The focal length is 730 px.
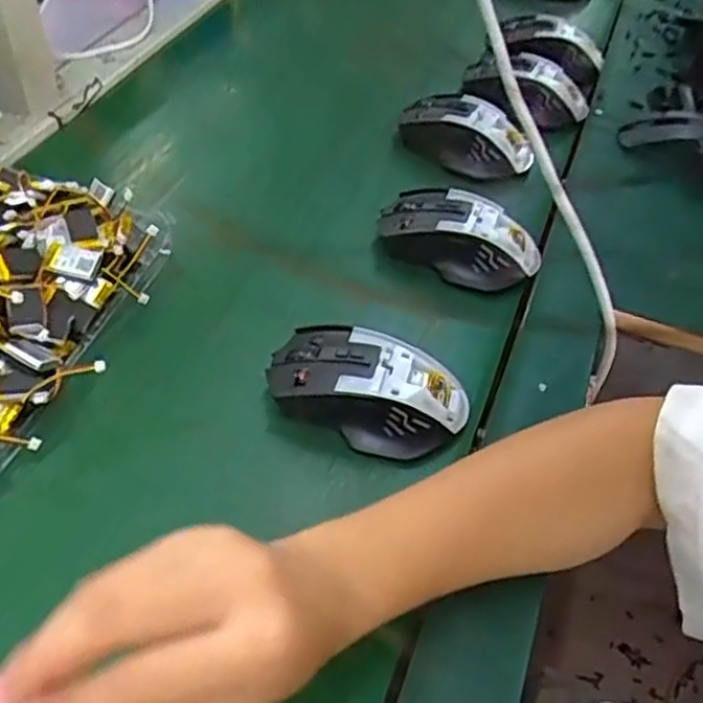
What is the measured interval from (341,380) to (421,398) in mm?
46

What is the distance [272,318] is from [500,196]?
199 mm

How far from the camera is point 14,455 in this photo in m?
0.397

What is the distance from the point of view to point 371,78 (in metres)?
0.980

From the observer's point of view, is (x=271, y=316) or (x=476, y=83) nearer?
(x=271, y=316)

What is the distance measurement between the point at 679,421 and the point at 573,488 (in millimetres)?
58

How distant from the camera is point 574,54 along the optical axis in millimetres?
680

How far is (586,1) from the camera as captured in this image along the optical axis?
2.481 feet

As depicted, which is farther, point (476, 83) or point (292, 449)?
point (476, 83)

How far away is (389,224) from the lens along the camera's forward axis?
52.4 centimetres

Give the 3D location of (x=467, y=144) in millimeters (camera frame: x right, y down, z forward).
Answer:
(93, -167, 589)

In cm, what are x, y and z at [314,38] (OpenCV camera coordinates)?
(-4.9, -41.0, 95.7)

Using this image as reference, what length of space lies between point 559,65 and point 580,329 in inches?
11.50

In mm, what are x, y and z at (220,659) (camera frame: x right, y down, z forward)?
(-39, 92, 219)

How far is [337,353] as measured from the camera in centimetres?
41.5

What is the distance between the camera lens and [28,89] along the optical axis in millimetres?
580

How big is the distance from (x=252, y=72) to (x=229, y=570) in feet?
3.253

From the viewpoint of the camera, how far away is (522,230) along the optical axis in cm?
52.8

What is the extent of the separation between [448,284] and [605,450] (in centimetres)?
19.2

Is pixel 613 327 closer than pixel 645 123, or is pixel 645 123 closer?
pixel 613 327

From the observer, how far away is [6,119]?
1.897 ft

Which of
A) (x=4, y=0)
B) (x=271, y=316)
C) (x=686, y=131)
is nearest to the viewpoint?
(x=271, y=316)

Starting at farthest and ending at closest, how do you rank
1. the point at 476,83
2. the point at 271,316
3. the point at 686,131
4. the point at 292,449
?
1. the point at 476,83
2. the point at 686,131
3. the point at 271,316
4. the point at 292,449
